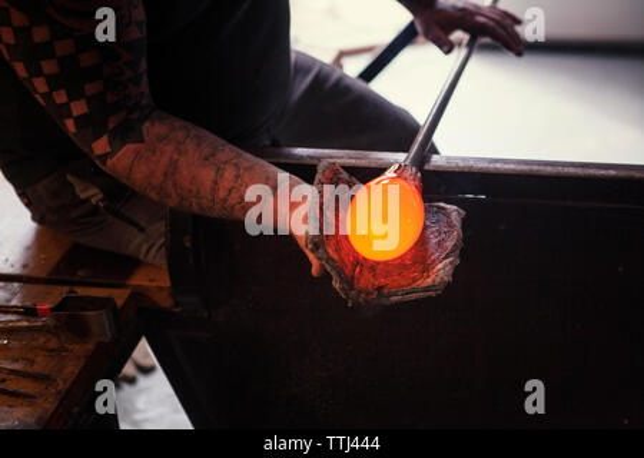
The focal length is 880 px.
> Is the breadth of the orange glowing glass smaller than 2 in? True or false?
false
